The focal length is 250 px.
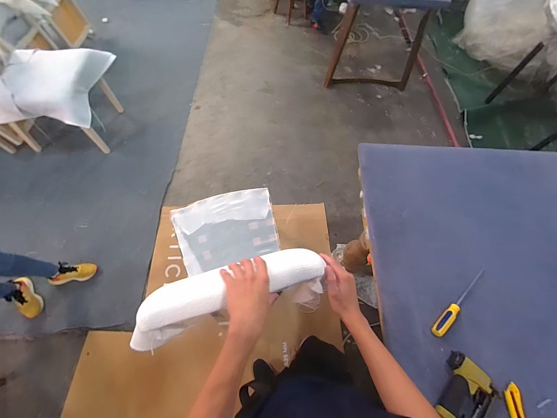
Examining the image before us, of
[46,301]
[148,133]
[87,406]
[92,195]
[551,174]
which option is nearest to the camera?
[551,174]

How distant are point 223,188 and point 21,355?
4.760 ft

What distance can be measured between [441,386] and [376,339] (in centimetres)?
34.1

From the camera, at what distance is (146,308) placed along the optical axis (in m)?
0.504

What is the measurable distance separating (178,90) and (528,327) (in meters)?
2.669

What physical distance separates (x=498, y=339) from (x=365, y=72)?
8.088 feet

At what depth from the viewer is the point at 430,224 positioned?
37.22 inches

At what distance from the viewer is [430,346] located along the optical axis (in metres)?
0.711

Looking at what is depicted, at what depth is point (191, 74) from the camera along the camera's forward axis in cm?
238.6

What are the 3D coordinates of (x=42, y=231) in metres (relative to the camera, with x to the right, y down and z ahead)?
(-1.559, 0.146, 1.665)

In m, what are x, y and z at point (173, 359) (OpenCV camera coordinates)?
(-0.562, 0.808, 1.354)

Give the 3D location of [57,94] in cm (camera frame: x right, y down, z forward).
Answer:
(-133.3, -69.2, 151.9)

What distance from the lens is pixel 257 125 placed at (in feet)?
6.926

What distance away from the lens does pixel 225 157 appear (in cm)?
193.7

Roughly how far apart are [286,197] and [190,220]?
0.771 metres

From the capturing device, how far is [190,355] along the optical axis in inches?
54.11

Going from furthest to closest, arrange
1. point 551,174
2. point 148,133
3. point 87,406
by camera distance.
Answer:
1. point 148,133
2. point 87,406
3. point 551,174

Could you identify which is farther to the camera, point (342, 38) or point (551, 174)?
point (342, 38)

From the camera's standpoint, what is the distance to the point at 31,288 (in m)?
1.426

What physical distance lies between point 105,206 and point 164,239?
0.473 m

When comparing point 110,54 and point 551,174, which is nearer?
point 551,174

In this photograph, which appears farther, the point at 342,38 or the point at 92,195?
the point at 342,38

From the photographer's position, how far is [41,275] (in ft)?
4.597
